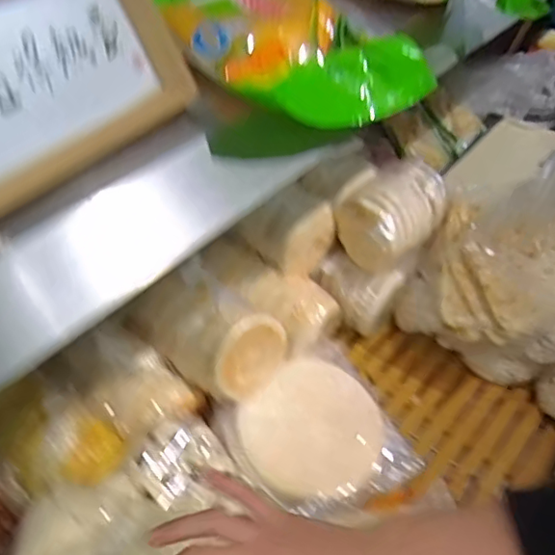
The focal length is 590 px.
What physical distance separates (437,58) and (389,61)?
0.588ft

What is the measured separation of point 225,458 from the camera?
83.4 cm

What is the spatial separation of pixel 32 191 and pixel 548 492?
0.38m

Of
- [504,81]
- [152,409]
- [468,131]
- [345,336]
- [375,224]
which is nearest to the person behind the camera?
[152,409]

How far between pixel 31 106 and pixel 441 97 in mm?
1274

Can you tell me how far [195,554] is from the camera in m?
0.40

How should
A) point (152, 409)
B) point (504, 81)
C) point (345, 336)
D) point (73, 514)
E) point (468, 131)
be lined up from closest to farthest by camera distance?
point (73, 514), point (152, 409), point (345, 336), point (504, 81), point (468, 131)

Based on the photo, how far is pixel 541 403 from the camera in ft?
3.32

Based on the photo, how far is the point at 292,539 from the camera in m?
0.40

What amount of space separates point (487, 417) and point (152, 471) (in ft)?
1.88

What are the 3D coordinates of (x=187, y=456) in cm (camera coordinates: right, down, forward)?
(-11.7, 23.1, 76.7)

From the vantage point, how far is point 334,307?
103.6cm

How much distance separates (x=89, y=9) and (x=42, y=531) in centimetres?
49.3

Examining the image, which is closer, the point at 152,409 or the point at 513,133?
the point at 152,409

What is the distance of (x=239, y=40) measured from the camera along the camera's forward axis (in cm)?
47.1

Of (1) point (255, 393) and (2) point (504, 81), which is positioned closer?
(1) point (255, 393)

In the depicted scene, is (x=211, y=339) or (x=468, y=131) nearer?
(x=211, y=339)

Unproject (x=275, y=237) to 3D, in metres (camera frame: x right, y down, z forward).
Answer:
(-0.004, -0.066, 0.972)

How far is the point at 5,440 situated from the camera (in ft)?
2.54

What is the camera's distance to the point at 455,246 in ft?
3.33

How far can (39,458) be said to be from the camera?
2.420 ft

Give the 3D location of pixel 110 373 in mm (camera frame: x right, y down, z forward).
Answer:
(-238, 137, 845)

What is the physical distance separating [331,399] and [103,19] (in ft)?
2.15
